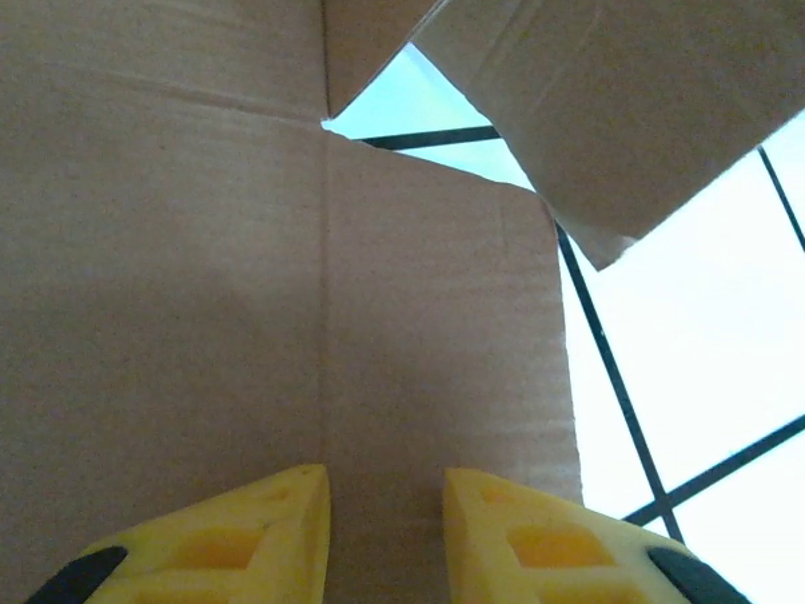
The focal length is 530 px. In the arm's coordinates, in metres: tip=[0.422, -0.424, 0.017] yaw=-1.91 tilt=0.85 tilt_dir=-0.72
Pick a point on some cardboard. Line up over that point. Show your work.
Cardboard: pixel (625, 87)
Where the gripper would land: (368, 492)
Offset right in the picture ~ 0.037 m
Offset up in the picture ~ 0.073 m
Picture right, in the arm's axes = (cos(yaw), sin(yaw)) = (cos(-1.91), sin(-1.91)) = (-0.333, -0.943)
Picture up, in the arm's axes = (-sin(yaw), cos(yaw)) = (0.943, -0.333)
Move = offset right * picture right + offset up * picture up = 0.037 * (-0.333, -0.943) + 0.073 * (0.943, -0.333) = (0.057, -0.059) m
New position = tip + move = (0.422, -0.424) + (0.057, -0.059) = (0.479, -0.483) m
Distance to move = sqrt(0.057**2 + (-0.059)**2) = 0.082 m
Already lined up (within 0.02 m)? 0.082 >= 0.02, so no
